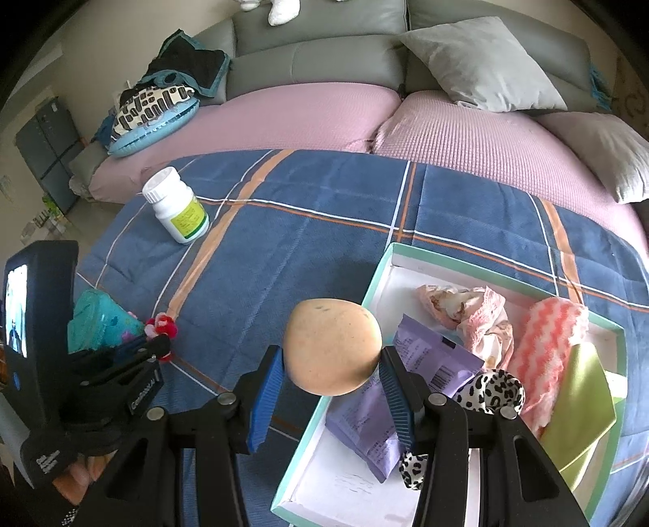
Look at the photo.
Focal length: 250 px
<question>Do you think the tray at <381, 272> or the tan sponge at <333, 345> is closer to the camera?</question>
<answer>The tan sponge.</answer>
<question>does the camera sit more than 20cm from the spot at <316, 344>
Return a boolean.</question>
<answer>False</answer>
